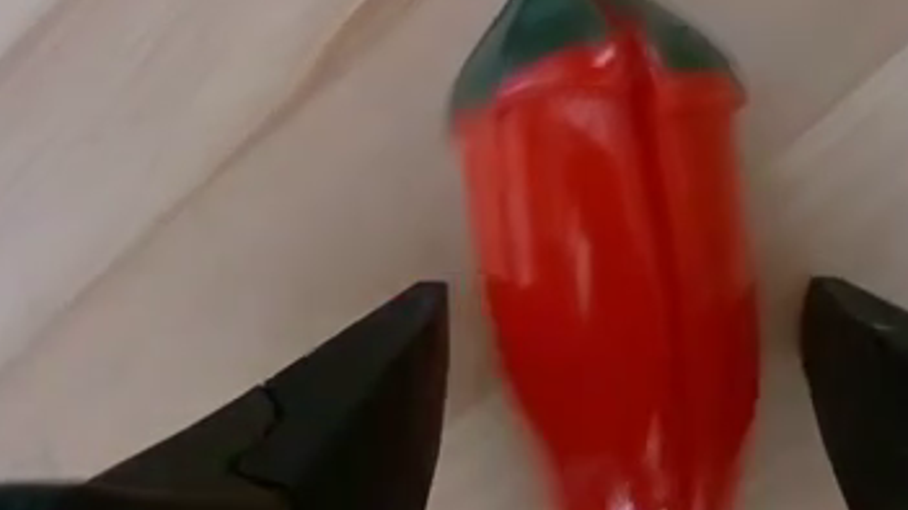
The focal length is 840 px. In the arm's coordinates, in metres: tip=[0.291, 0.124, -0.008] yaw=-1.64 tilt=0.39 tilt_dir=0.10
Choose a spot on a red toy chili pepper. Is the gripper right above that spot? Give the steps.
Red toy chili pepper: pixel (601, 97)
Where the gripper would land: (607, 315)
Error right in the image ≈ -0.001 m
Error up in the image ≈ 0.025 m
Image right, in the arm's axes = (cos(yaw), sin(yaw)) = (cos(-1.64), sin(-1.64)) = (-0.069, -0.998)
Image up, in the arm's axes = (-sin(yaw), cos(yaw)) = (0.998, -0.069)
Move = error right * image right + error up * image up = -0.001 * (-0.069, -0.998) + 0.025 * (0.998, -0.069) = (0.025, -0.001) m
Target = tip + move = (0.291, 0.124) + (0.025, -0.001) = (0.316, 0.123) m
Length of the move = sqrt(0.025^2 + (-0.001)^2) = 0.025 m
Lined up (within 0.02 m)? 0.025 >= 0.02, so no
